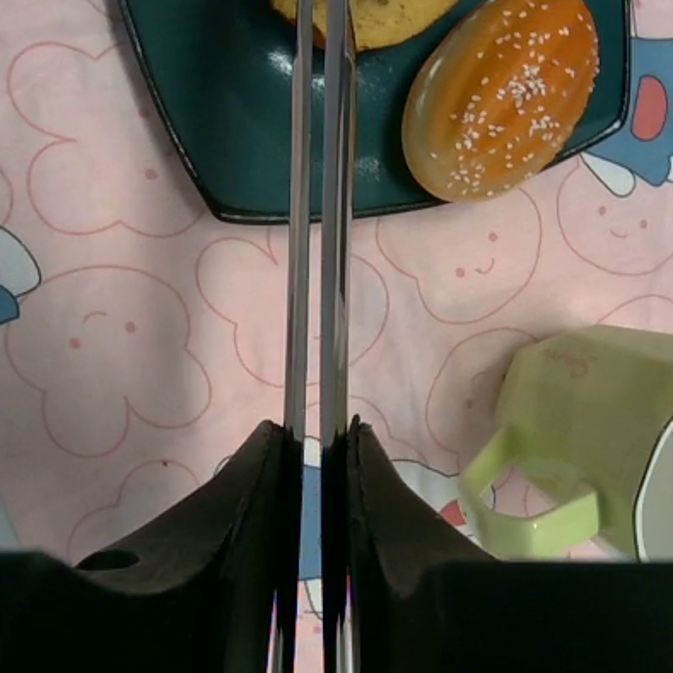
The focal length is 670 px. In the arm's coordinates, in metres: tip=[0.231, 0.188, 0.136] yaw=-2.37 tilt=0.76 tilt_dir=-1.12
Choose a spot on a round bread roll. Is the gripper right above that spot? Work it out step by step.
Round bread roll: pixel (499, 98)
Where the gripper would land: (243, 354)
Gap right in the picture ~ 0.074 m
Gap up in the picture ~ 0.089 m
Picture right, in the arm's axes = (cos(yaw), sin(yaw)) = (cos(-2.37), sin(-2.37)) = (-0.717, -0.697)
Picture up, in the arm's axes = (-sin(yaw), cos(yaw)) = (0.697, -0.717)
Move = gap right * picture right + gap up * picture up = 0.074 * (-0.717, -0.697) + 0.089 * (0.697, -0.717) = (0.009, -0.115) m
New position = tip + move = (0.231, 0.188) + (0.009, -0.115) = (0.240, 0.073) m
Length of the move = sqrt(0.009**2 + (-0.115)**2) = 0.115 m
Lined up (within 0.02 m)? 0.115 >= 0.02, so no
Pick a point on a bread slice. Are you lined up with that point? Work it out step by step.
Bread slice: pixel (397, 11)
Where the gripper would land: (243, 354)
Gap right in the picture ~ 0.048 m
Gap up in the picture ~ 0.119 m
Picture right, in the arm's axes = (cos(yaw), sin(yaw)) = (cos(-2.37), sin(-2.37)) = (-0.717, -0.697)
Picture up, in the arm's axes = (-sin(yaw), cos(yaw)) = (0.697, -0.717)
Move = gap right * picture right + gap up * picture up = 0.048 * (-0.717, -0.697) + 0.119 * (0.697, -0.717) = (0.049, -0.119) m
New position = tip + move = (0.231, 0.188) + (0.049, -0.119) = (0.280, 0.069) m
Length of the move = sqrt(0.049**2 + (-0.119)**2) = 0.129 m
Lined up (within 0.02 m)? 0.129 >= 0.02, so no
